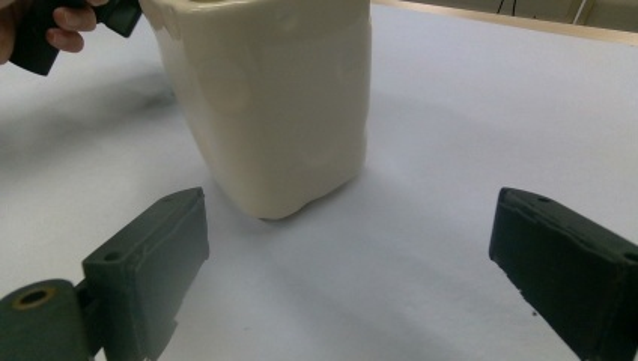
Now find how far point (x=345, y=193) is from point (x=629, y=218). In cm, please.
14.2 centimeters
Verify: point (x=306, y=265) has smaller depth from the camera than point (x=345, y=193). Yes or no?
Yes
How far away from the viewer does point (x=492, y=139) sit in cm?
21.3 centimeters
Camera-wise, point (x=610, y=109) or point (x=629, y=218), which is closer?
Point (x=629, y=218)
